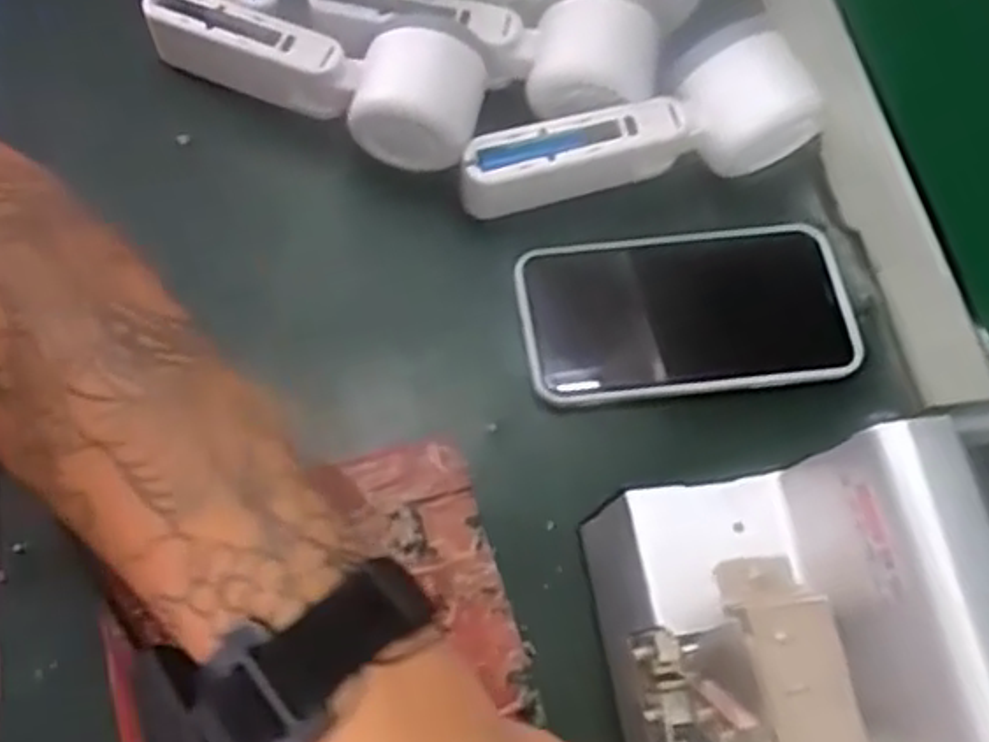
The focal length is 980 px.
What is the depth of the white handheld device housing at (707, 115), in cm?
45.3
